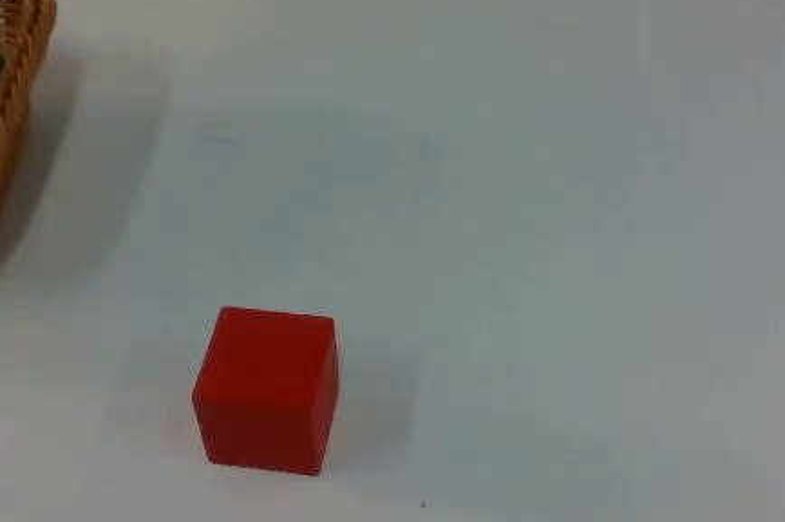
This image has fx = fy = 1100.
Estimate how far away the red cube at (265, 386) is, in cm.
45.7
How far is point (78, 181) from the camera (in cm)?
58.0
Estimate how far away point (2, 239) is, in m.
0.55
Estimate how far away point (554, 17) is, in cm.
67.2
